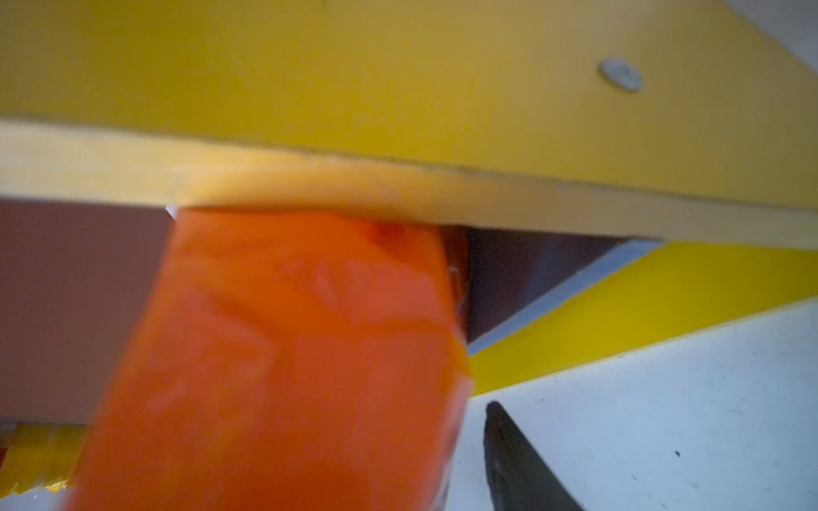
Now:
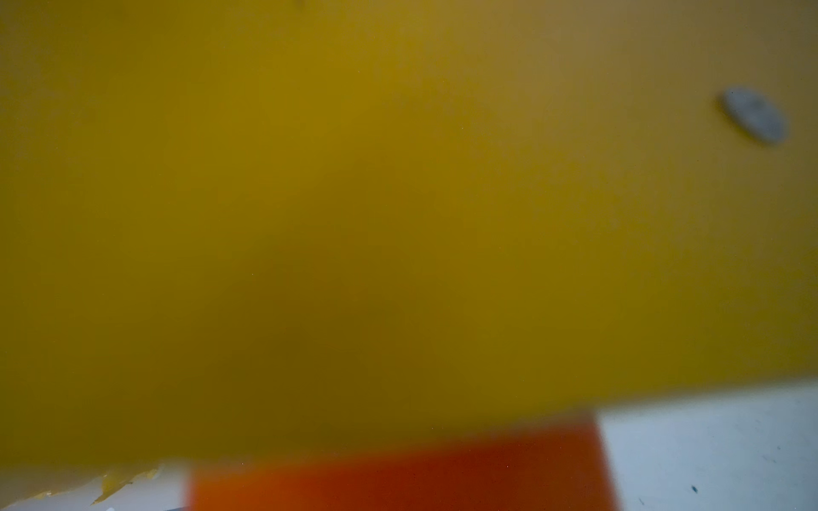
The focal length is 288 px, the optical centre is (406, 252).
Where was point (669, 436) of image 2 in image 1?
[654, 403]
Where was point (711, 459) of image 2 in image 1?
[691, 418]
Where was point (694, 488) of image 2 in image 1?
[679, 450]
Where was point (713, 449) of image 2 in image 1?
[692, 408]
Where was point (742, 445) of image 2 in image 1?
[716, 399]
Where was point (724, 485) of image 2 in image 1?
[704, 441]
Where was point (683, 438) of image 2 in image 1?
[666, 403]
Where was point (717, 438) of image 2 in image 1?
[694, 397]
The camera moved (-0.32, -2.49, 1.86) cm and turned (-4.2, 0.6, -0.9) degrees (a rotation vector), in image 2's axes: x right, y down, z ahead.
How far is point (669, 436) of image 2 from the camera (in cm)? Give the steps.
Same point in image 1: (654, 403)
Lens distortion: small, but non-square pixels can throw off triangulation
Estimated depth ≈ 17.5 cm
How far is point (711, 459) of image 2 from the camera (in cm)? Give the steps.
Same point in image 1: (691, 418)
Lens distortion: small, but non-square pixels can throw off triangulation
Estimated depth ≈ 15.6 cm
